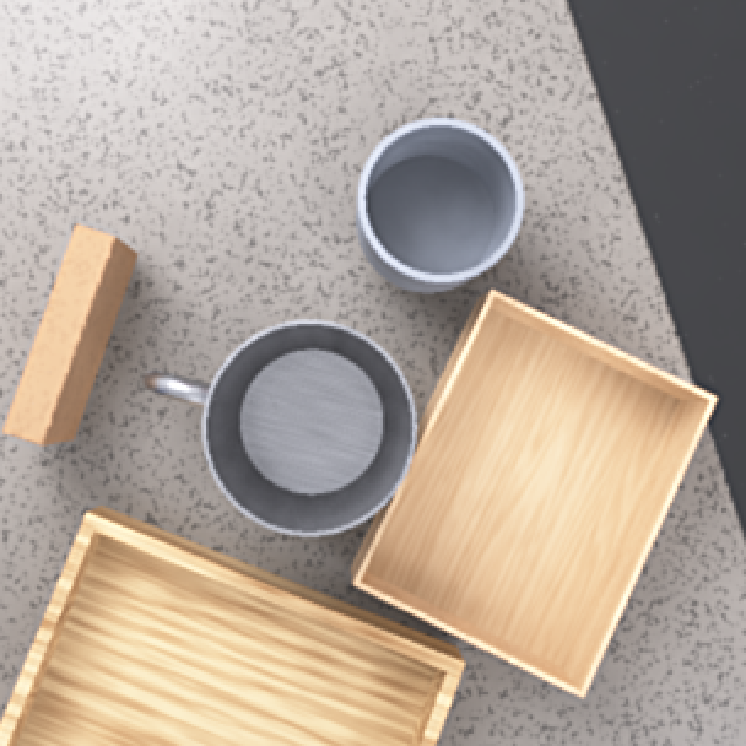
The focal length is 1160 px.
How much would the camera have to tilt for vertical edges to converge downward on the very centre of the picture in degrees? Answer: ~3 deg.
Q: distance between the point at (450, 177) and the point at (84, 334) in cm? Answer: ~20.4 cm.
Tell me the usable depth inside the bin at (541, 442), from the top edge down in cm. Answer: ~4.8 cm.
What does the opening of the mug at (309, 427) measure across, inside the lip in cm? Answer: ~8.9 cm.
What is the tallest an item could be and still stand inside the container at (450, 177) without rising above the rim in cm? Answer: ~6.4 cm.
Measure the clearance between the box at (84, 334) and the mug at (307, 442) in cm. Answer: ~3.3 cm.
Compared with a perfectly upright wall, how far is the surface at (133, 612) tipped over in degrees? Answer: ~90 deg.
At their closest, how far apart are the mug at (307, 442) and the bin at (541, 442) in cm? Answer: ~0.6 cm.
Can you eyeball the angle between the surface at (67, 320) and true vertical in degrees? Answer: ~89 deg.
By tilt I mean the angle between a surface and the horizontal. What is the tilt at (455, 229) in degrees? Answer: ~0 deg.
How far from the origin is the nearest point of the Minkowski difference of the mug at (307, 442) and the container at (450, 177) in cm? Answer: ~3.6 cm.
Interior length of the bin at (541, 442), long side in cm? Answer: ~15.0 cm.
